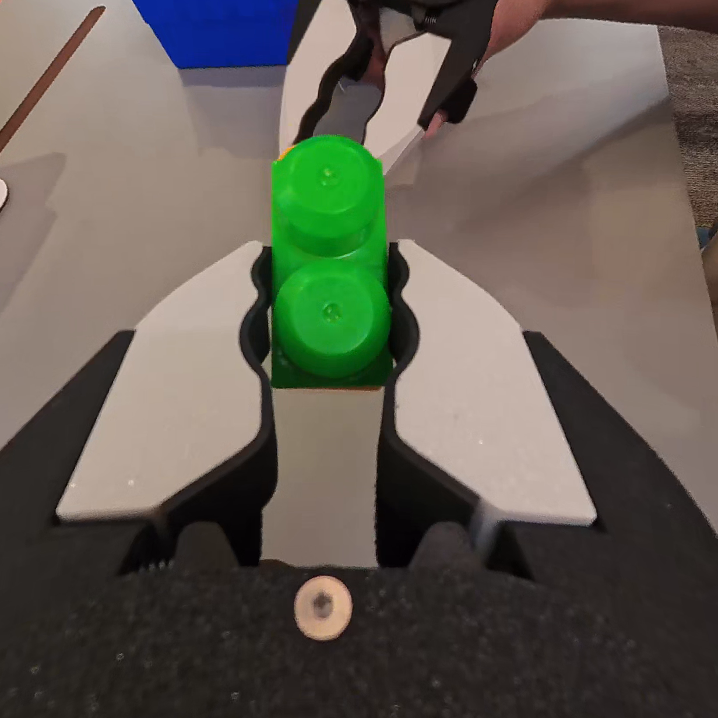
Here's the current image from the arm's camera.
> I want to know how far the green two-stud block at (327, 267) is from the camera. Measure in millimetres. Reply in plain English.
Estimated at 103 mm.
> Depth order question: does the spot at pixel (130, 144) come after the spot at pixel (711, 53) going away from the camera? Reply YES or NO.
NO
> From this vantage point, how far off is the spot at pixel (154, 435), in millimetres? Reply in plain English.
That's 73 mm.
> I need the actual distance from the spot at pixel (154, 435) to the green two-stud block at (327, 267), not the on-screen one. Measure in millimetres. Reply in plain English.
I get 51 mm.
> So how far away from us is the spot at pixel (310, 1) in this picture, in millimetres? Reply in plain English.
Roughly 211 mm.
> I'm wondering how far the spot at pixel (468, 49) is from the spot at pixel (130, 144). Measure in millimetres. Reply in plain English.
Straight line: 326 mm.
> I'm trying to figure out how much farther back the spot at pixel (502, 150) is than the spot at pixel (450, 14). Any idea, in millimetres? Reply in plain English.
Roughly 144 mm farther from the camera.
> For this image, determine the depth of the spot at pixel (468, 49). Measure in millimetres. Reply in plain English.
Approximately 199 mm.
